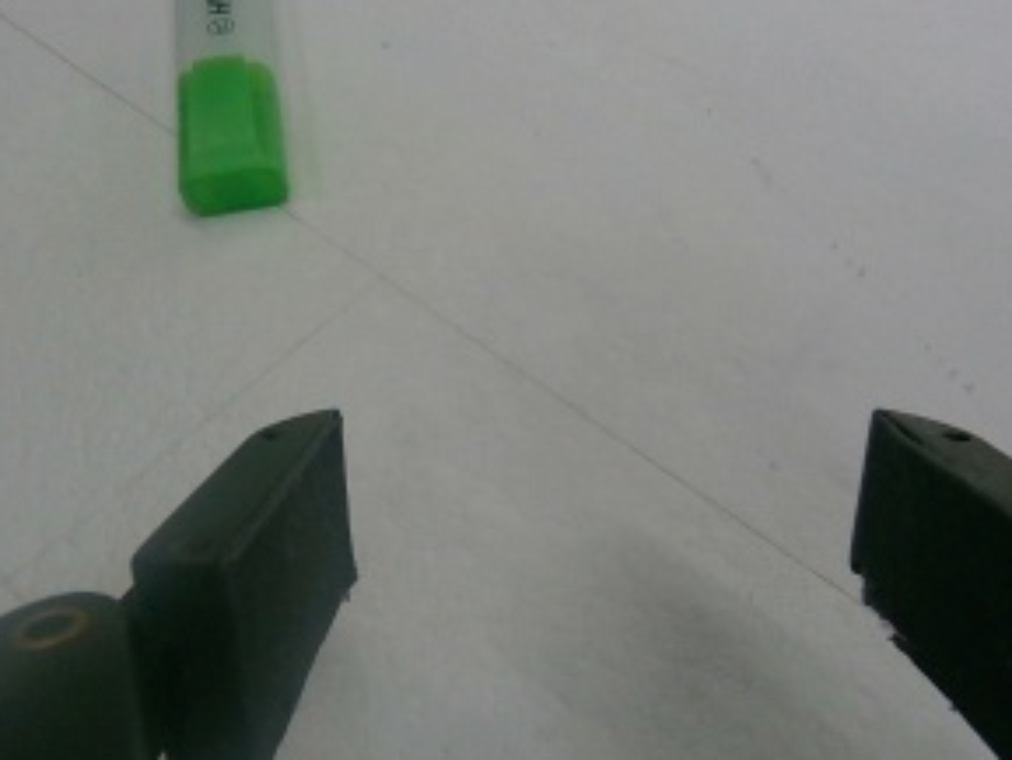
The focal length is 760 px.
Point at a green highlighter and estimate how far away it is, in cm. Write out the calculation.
Position in the image: (232, 169)
Edge pixels: (178, 107), (280, 104)
Size in the image = √((280 − 178)² + (107 − 104)²) = 102 px
True size ≈ 2.3 cm
Depth = focal length × true size / size in the image = 760 × 2.3 / 102 = 17.1 cm
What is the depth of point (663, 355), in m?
0.163
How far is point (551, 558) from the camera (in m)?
0.139
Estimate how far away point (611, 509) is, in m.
0.144
